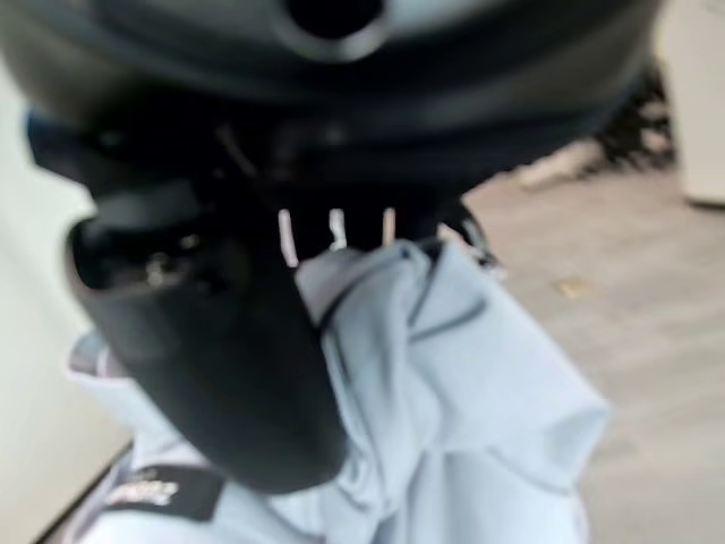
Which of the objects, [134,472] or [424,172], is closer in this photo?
[424,172]

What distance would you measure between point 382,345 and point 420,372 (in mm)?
15

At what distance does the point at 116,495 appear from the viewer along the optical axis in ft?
0.37

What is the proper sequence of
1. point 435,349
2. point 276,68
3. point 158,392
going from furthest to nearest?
point 435,349
point 158,392
point 276,68

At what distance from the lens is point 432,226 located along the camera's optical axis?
105 mm

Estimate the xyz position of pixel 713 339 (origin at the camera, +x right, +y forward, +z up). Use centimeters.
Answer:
(105.8, 101.7, -16.8)

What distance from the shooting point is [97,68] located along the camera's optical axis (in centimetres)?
5.2

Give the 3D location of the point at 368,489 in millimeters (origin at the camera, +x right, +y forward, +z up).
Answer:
(2, 84, -51)

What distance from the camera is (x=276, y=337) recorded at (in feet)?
0.22

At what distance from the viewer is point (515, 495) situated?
9.3cm

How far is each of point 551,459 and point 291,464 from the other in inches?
2.77

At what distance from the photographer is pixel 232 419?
67 mm

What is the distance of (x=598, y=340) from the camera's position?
3.766 feet

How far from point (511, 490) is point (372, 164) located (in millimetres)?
92

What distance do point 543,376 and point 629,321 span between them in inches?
54.61

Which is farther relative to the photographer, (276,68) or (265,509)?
(265,509)

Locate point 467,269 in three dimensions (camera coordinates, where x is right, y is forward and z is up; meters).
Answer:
(0.029, 0.094, 0.004)

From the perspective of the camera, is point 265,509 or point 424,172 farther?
point 265,509

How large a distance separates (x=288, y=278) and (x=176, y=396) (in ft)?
0.10

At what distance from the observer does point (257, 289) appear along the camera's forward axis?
63 millimetres

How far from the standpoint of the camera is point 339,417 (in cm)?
7.8

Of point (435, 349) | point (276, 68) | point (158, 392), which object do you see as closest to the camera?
point (276, 68)

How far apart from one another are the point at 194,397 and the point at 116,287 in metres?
0.02
